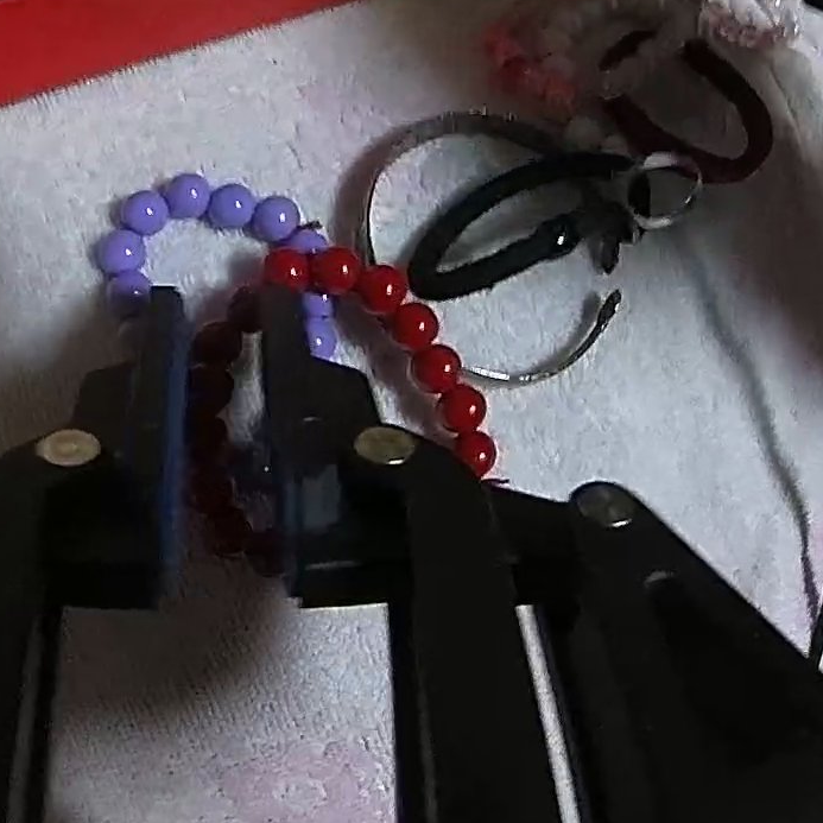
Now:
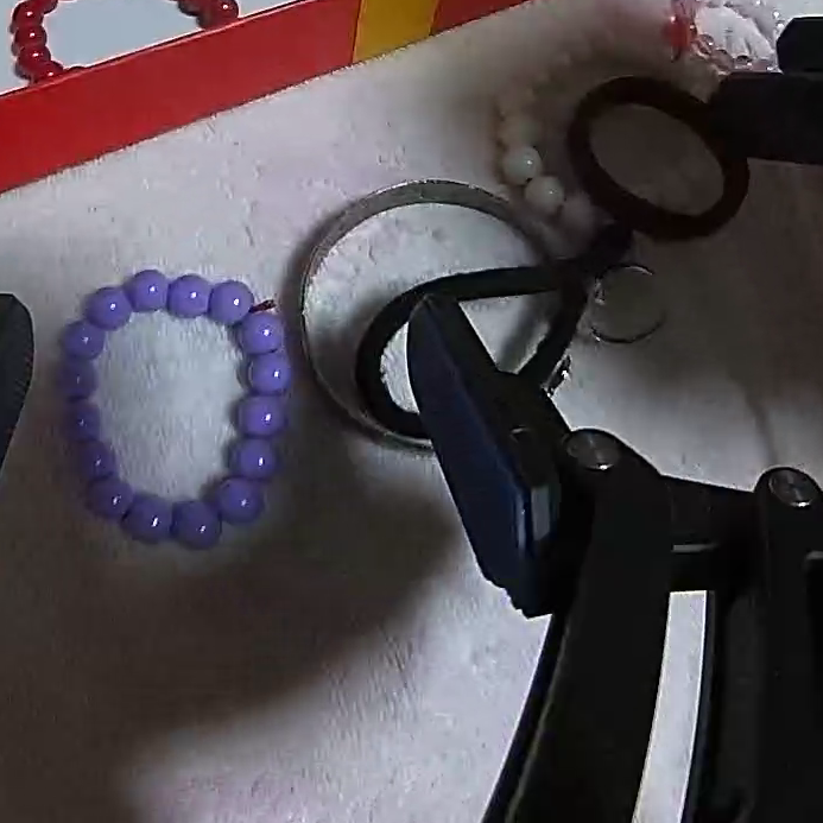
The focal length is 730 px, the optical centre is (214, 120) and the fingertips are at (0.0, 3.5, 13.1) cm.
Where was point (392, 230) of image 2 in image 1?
[441, 160]
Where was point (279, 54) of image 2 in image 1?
out of view
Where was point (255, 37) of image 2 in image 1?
out of view
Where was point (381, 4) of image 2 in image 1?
out of view
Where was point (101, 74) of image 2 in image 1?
out of view
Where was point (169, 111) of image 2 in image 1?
[204, 23]
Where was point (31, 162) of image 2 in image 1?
[53, 68]
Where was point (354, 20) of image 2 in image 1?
out of view
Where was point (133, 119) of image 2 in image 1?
[166, 28]
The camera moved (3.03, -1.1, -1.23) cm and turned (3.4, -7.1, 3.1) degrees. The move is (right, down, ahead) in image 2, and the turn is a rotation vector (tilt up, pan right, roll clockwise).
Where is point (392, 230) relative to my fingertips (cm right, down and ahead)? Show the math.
Match in image 1: (441, 160)
Lens distortion: small
Corrected for the turn = (441, 160) rotated by (-3.4, 7.1, -3.1) degrees = (549, 191)
Shift in x = 549 - 392 = 157 px
Pixels from centre = 549 - 214 = 335 px
Depth = (focal length * move right - pixels from centre * move ahead) / shift = (730 * 3.03 - 335 * (-1.23)) / 157 = (2211.9 - (-412.05)) / 157 = 2623.95 / 157 = 16.7 cm
Right of the camera ~ 4.2 cm
Down from the camera ~ 2.6 cm
From the fingertips = (right, down, depth) - fingertips = (4.2, 2.6, 16.7) - (0.0, 3.5, 13.1) = (4.2, -0.9, 3.6) cm
Is that point where the fingertips would close? no
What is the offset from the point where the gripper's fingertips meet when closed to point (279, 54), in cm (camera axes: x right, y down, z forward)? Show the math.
Match in image 1: out of view, so can't triangulate
Depth by eye ~ 18.2 cm
Right of the camera = (x - centre x) * depth / focal length = (279 - 214) * 18.2 / 730 = 1.6 cm
Down from the camera = (y - centre y) * depth / focal length = (54 - 120) * 18.2 / 730 = -1.6 cm
From the fingertips = (right, down, depth) - fingertips = (1.6, -1.6, 18.2) - (0.0, 3.5, 13.1) = (1.6, -5.1, 5.1) cm
Is that point where the fingertips would close? no
